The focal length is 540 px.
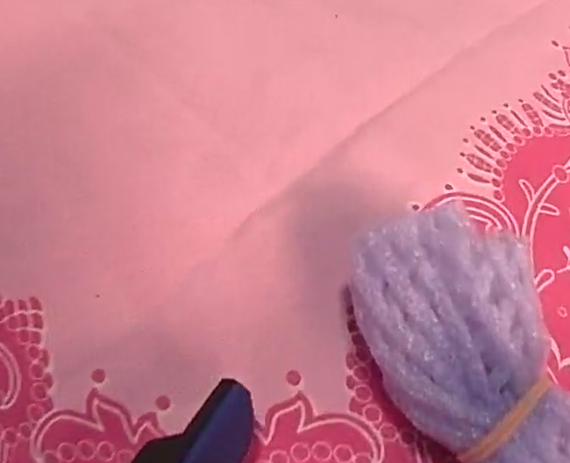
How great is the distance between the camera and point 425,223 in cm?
13.2

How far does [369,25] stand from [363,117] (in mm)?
52

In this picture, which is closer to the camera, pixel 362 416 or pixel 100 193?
pixel 362 416

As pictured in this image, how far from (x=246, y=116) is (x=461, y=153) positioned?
0.078m

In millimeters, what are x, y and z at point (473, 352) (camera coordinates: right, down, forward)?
(43, 28, 116)

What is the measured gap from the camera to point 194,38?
201 mm

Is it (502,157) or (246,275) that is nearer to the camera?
(246,275)

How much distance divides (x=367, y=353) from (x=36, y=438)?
9.8 cm

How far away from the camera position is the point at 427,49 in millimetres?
212

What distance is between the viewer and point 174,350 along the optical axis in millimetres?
146

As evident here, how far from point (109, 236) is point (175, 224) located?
0.021 metres

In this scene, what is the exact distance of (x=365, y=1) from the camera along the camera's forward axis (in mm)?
222

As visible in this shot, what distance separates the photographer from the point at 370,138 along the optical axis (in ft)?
0.612

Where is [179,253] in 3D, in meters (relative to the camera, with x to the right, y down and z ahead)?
(-0.032, 0.006, 0.160)

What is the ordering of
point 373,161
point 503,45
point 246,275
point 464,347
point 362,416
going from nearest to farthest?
point 464,347, point 362,416, point 246,275, point 373,161, point 503,45

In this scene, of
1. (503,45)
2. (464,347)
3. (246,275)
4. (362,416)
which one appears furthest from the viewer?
(503,45)

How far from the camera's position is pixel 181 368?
0.472 ft

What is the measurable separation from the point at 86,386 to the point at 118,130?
85 millimetres

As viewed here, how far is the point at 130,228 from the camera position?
0.532ft

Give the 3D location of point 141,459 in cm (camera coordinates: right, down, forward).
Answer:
(-2.9, 4.1, 9.2)

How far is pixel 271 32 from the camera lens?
0.680ft

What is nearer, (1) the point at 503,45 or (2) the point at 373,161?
(2) the point at 373,161

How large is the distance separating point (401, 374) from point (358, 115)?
0.101 metres
